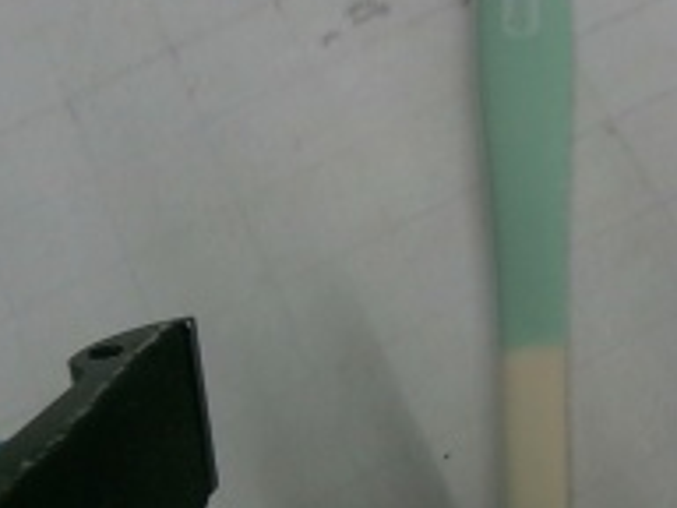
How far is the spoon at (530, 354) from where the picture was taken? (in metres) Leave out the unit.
0.128
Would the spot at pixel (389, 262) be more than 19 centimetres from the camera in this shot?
no
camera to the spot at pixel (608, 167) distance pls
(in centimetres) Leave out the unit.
13.7
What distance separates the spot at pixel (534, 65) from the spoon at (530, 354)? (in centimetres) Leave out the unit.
5.7
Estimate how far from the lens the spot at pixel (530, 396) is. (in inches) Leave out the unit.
5.0
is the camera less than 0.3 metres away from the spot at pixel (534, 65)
yes
